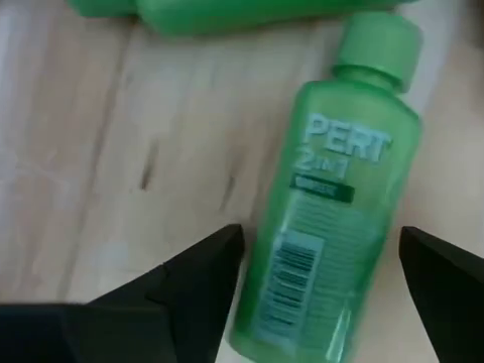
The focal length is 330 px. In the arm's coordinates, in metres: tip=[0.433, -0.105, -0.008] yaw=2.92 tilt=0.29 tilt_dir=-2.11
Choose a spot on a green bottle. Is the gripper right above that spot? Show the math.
Green bottle: at (331, 202)
Spot straight below the gripper: (321, 238)
Error right in the picture ≈ -0.003 m
Error up in the picture ≈ 0.016 m
Picture right, in the arm's axes = (cos(yaw), sin(yaw)) = (cos(2.92), sin(2.92)) = (-0.976, 0.220)
Picture up, in the arm's axes = (-sin(yaw), cos(yaw)) = (-0.220, -0.976)
Move = error right × picture right + error up × picture up = -0.003 × (-0.976, 0.220) + 0.016 × (-0.220, -0.976) = (-0.001, -0.016) m
Target = tip + move = (0.433, -0.105) + (-0.001, -0.016) = (0.432, -0.121) m
Length of the move = √((-0.001)² + (-0.016)²) = 0.016 m
Lined up (within 0.02 m)? 0.016 < 0.02, so yes
